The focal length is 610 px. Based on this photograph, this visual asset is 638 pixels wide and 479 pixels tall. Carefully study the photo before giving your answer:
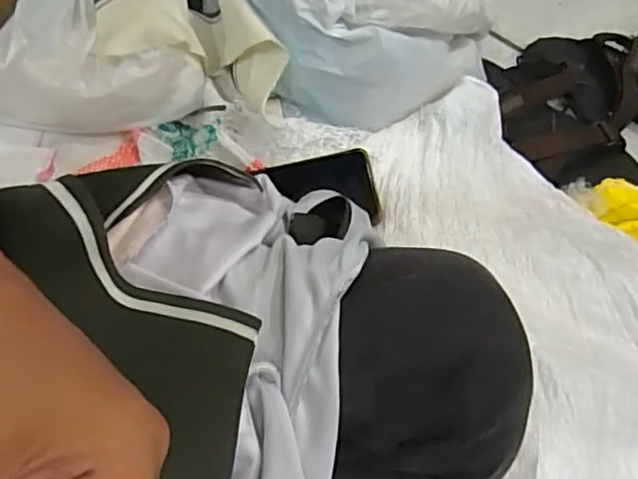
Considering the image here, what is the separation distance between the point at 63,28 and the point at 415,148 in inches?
13.83

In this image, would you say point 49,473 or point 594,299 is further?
point 594,299

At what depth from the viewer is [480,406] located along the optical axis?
261mm

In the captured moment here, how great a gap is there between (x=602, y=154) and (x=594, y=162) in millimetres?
13

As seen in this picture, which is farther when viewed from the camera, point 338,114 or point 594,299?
point 338,114

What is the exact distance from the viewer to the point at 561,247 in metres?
0.525

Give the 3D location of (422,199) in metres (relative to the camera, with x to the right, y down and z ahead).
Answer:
(0.090, -0.036, 0.524)

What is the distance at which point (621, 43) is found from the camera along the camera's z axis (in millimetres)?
710

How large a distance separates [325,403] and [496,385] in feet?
0.238

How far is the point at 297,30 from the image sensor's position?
1.873 feet

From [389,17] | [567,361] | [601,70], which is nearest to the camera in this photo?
[567,361]

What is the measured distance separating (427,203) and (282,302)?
0.867 feet

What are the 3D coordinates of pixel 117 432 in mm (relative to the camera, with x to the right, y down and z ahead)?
(-56, 53, 173)

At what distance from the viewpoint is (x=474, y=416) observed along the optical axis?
261 mm

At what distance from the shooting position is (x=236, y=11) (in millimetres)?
583

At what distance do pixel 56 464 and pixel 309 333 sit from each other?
0.125 m

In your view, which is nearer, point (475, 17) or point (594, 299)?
point (594, 299)

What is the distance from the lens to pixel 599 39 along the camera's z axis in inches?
28.29

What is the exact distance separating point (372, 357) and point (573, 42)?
0.626 meters

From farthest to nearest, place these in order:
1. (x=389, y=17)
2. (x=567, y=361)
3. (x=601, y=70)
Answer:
(x=601, y=70) > (x=389, y=17) > (x=567, y=361)

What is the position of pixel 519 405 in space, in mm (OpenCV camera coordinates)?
(87, 71, 269)

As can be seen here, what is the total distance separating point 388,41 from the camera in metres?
0.540

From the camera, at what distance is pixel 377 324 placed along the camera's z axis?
0.884 ft
